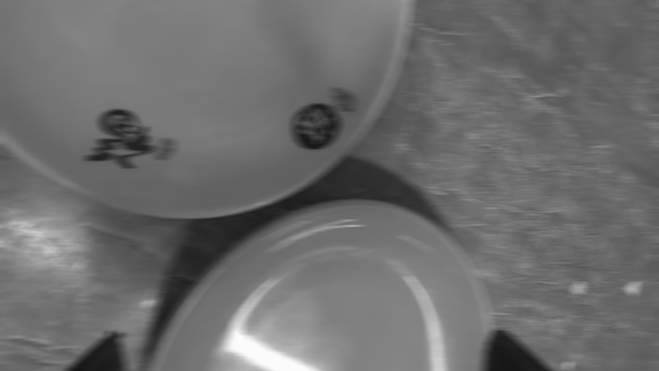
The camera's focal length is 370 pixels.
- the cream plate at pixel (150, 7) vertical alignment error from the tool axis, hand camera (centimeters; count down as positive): -7.1
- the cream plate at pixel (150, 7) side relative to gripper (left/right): left
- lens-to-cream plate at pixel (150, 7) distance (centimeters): 12.5
